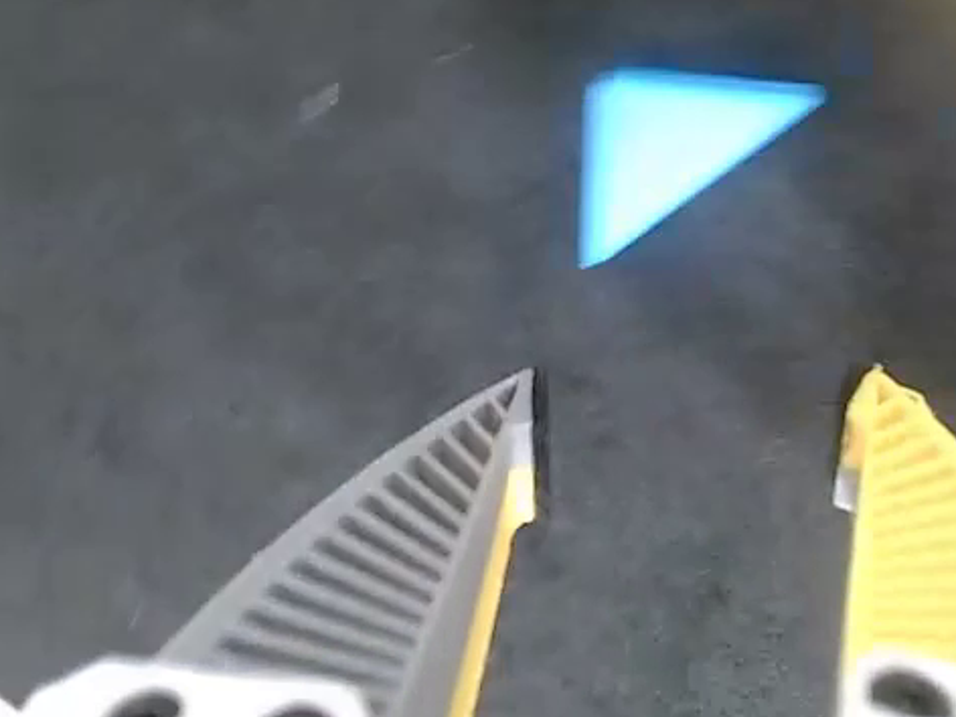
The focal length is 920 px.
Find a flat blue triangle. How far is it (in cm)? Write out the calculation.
Location: (675, 148)
Opposite edges: (622, 69), (708, 186)
Span in pixels = sqrt((708 - 622)^2 + (186 - 69)^2) = 145 px
True span: about 2.6 cm
Depth = focal length * true span / span in pixels = 920 * 2.6 / 145 = 16.5 cm
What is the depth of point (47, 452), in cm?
20.1
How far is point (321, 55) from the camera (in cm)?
16.4
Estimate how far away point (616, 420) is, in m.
0.188
